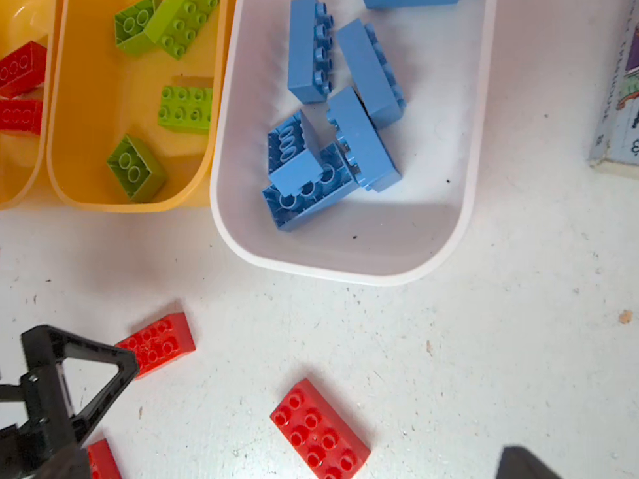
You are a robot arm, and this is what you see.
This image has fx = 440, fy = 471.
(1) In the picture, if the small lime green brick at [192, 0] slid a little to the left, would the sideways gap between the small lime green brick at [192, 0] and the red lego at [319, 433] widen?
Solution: yes
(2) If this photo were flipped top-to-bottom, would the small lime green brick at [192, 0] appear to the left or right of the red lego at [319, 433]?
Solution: left
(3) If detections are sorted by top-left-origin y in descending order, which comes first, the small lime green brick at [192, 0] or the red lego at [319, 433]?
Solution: the red lego
